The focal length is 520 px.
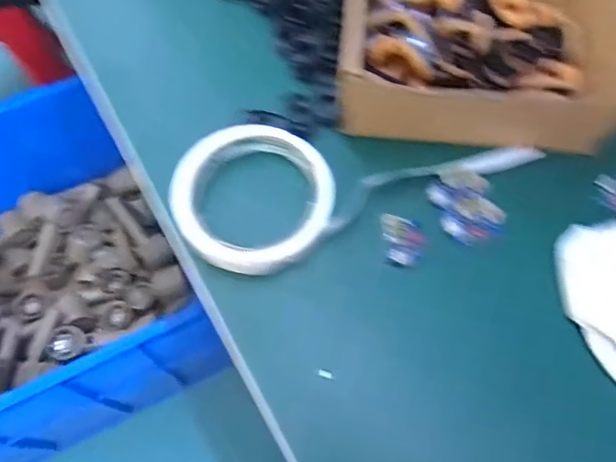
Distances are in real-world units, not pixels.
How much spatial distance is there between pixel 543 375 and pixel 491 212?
96mm

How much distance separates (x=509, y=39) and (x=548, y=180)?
0.103 m

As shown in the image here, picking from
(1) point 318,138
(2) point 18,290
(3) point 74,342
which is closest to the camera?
(1) point 318,138

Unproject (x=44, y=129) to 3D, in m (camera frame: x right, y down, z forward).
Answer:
(-0.498, -0.191, 0.952)

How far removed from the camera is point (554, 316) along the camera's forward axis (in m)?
0.296

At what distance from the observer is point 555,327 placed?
0.966ft

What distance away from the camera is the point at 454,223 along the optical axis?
30.7cm

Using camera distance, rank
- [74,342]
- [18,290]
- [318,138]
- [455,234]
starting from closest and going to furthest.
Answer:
1. [455,234]
2. [318,138]
3. [74,342]
4. [18,290]

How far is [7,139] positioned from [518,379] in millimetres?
952

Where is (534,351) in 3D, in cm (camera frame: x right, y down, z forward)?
(12.9, 6.9, 30.1)

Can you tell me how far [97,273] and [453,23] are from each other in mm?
816

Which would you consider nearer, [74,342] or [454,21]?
[454,21]

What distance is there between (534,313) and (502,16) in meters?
0.203

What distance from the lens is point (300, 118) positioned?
347mm

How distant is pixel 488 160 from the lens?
326 millimetres

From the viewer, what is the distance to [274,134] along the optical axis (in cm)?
32.2

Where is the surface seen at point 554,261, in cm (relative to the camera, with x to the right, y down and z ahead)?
(14.0, 1.7, 30.1)

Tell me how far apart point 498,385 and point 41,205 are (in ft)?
2.882

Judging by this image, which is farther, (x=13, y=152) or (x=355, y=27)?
(x=13, y=152)

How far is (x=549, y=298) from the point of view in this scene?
0.981ft

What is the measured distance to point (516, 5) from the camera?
0.362 meters

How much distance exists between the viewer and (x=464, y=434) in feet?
1.039
